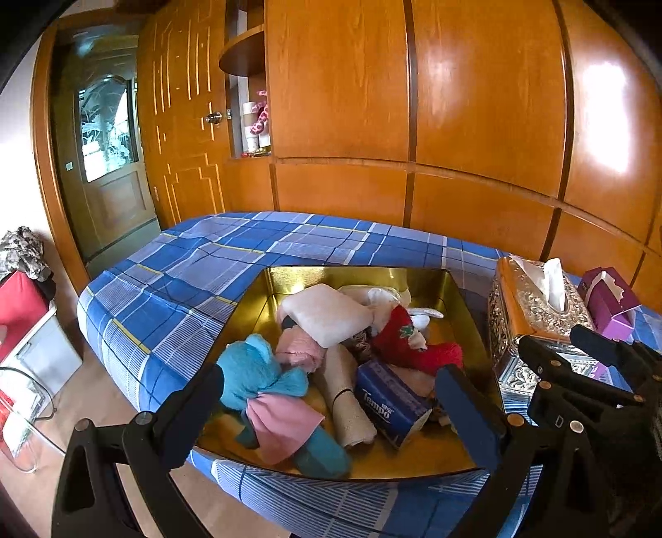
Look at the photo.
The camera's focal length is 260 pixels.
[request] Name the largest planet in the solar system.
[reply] Jupiter
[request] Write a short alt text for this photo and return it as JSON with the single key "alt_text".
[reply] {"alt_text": "A gold tray of soft toys and small items on a blue plaid tablecloth, with black gripper parts in the foreground and wooden panels behind."}
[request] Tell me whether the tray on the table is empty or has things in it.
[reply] The tray has a pile of soft items and a small pack in it.
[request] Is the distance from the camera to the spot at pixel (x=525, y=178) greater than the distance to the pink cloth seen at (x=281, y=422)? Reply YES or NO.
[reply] YES
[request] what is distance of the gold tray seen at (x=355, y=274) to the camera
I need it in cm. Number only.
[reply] 36.6
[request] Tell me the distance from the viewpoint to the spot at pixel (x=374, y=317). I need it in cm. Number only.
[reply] 24.5
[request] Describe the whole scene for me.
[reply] A table with a blue plaid cloth holds a shiny gold tray filled with soft toys, a beige roll and a blue pack. An ornate tissue box and a purple box sit to the right, and black gripper parts reach in from the bottom edges. Glossy wooden panels and a door with a glass pane are in the background.
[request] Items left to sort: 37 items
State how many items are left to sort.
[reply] 37 items
